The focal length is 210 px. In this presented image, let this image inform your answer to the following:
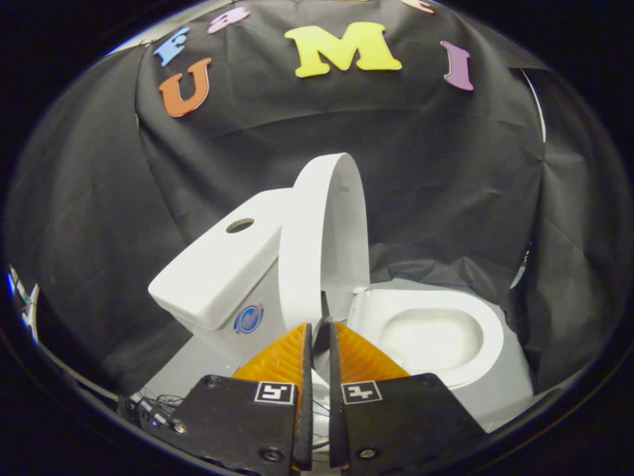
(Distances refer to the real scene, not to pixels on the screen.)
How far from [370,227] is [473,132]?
74.9cm

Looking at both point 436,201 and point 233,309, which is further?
point 436,201

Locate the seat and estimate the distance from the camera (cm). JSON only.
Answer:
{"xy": [432, 337], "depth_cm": 48.3}

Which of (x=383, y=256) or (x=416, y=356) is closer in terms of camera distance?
(x=416, y=356)

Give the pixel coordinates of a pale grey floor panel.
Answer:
[509, 391]

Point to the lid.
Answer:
[326,231]

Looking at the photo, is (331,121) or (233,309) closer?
(233,309)

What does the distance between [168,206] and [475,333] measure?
1.555 m

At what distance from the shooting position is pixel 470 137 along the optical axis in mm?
628

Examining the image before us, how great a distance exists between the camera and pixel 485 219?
796 mm

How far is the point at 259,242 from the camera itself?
0.286 m

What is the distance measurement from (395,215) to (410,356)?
2.357 feet

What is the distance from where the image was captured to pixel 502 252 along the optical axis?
0.801 meters

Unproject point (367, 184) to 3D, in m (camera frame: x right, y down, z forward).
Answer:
(0.224, -0.273, 0.905)

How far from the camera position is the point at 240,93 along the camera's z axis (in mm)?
683

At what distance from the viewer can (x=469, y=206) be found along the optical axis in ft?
2.662

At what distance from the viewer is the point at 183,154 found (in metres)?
0.886

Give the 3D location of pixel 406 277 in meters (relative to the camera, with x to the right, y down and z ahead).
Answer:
(0.497, 0.250, 1.094)

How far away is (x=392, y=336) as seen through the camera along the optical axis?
1.633ft

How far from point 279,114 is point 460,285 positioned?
132.4cm
